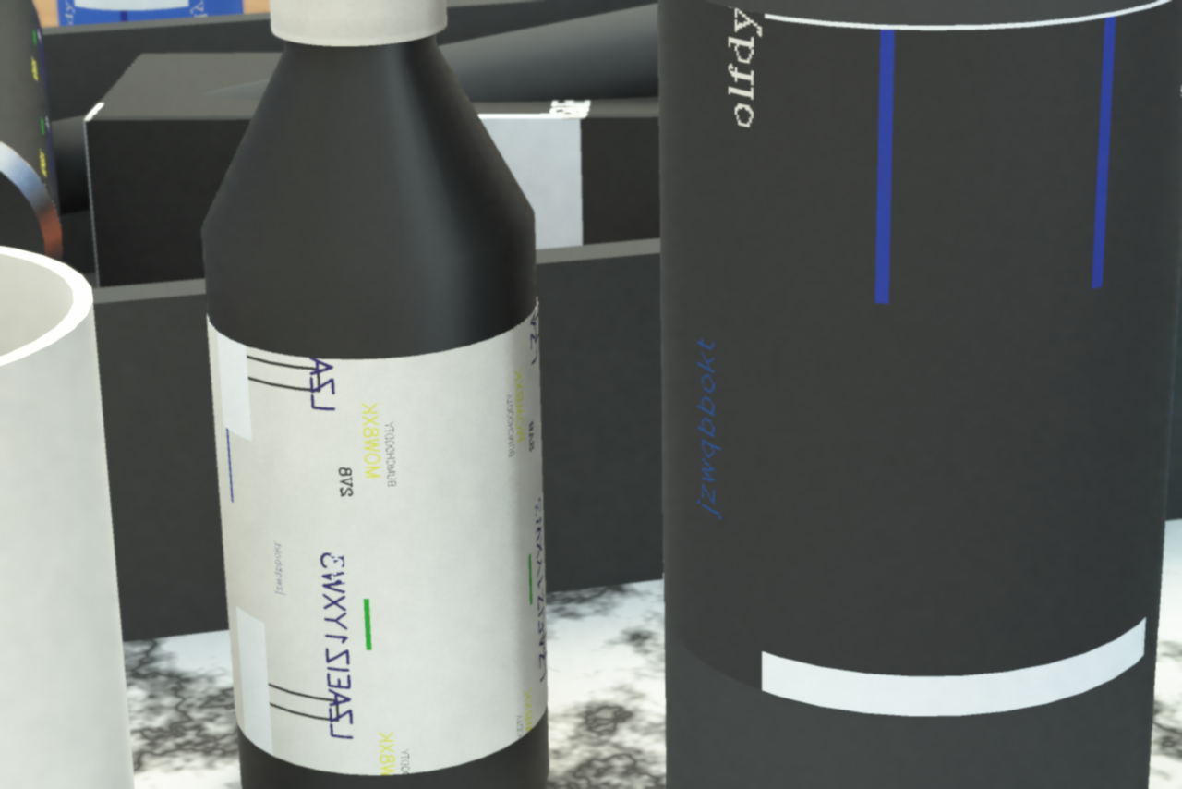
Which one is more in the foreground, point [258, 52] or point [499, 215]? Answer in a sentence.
Point [499, 215] is nearer the lens.
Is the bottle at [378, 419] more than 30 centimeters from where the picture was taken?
yep
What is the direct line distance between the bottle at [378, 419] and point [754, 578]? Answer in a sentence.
My estimate is 6.9 centimeters.
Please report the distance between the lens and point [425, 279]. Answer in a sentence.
It's about 45.1 centimeters away.
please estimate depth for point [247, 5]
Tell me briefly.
467.0 centimeters or so.
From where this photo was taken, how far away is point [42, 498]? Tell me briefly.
Close to 43.4 centimeters.
